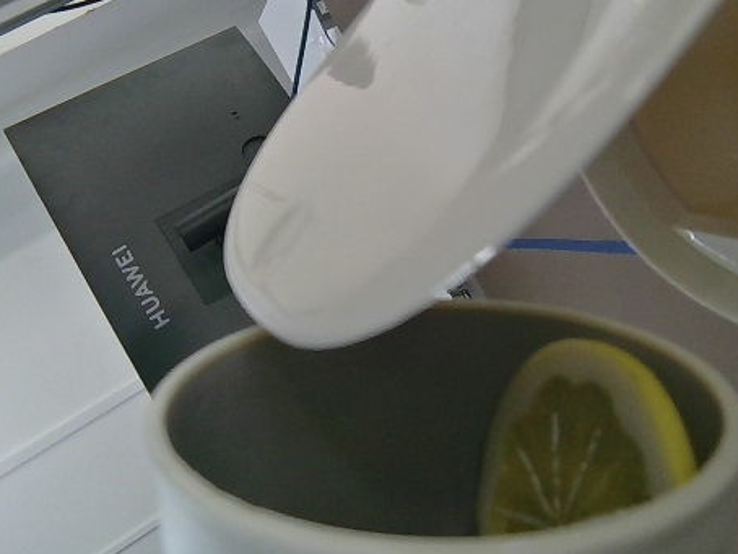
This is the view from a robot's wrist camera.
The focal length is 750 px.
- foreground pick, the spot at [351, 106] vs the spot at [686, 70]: The spot at [351, 106]
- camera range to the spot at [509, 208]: 8.9 centimetres
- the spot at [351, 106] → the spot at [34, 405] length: 262.5 centimetres
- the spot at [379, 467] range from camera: 14.5 centimetres
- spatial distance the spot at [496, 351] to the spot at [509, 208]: 5.6 centimetres
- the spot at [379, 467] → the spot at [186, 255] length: 73.3 centimetres
